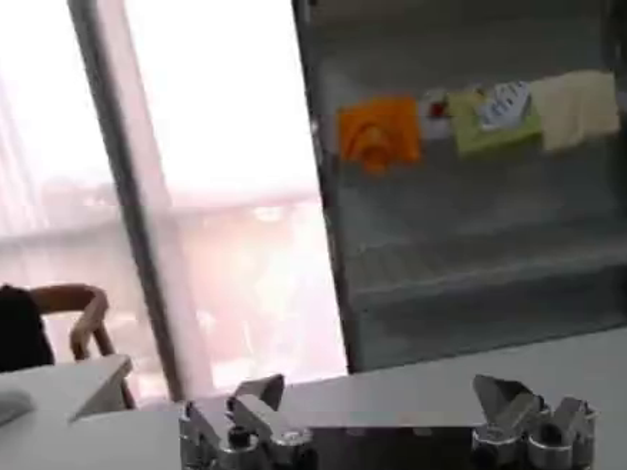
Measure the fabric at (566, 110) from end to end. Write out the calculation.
Actual span ≈ 18.5 cm
Edge pixels: (539, 117), (616, 98)
Apparent span = √((616 - 539)² + (117 - 98)²) = 79 px
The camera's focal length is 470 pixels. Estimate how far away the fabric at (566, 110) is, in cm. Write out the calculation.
Depth = focal length × actual span / apparent span = 470 × 18.5 / 79 = 110.1 cm
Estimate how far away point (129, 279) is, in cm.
175.9
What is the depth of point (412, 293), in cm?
112.6
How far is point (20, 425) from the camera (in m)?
0.599
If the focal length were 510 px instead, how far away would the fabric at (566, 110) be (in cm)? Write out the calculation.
Depth = focal length × actual span / apparent span = 510 × 18.5 / 79 = 119.4 cm
